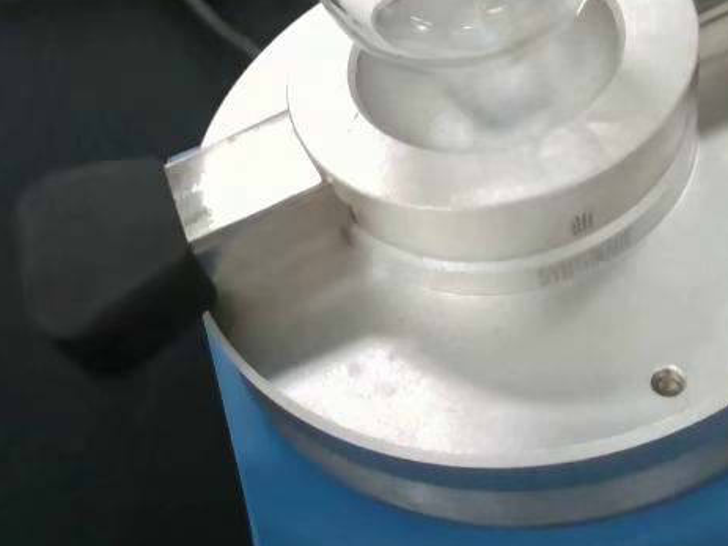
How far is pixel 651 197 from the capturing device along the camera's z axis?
176 mm

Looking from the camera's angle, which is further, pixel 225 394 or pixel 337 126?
pixel 225 394

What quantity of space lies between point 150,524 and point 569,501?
13.7 cm

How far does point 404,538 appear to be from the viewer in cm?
19.5

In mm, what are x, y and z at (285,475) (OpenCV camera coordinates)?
(-17, 44, 210)

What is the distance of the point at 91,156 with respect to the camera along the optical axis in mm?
367

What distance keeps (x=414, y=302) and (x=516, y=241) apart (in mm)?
27

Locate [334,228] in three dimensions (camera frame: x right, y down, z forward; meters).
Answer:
(-0.006, -0.009, 0.191)

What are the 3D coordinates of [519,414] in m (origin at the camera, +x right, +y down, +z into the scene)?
(0.027, 0.025, 0.169)

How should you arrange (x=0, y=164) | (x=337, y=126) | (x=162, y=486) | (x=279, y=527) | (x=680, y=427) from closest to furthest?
(x=680, y=427)
(x=337, y=126)
(x=279, y=527)
(x=162, y=486)
(x=0, y=164)

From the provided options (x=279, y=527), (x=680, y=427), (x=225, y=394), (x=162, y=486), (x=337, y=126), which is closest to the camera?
(x=680, y=427)

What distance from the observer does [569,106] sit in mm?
177

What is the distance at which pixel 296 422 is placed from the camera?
0.614ft

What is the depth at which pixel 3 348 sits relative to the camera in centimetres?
32.2

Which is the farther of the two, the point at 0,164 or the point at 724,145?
the point at 0,164

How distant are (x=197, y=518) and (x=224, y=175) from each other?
120mm

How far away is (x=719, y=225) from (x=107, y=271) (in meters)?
0.114

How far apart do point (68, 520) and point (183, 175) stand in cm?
13.5

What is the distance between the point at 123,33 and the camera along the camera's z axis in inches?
15.98

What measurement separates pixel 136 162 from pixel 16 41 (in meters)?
0.263

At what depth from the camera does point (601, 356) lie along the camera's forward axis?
6.75 inches

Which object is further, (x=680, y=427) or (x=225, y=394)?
(x=225, y=394)

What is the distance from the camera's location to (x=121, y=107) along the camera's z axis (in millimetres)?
379
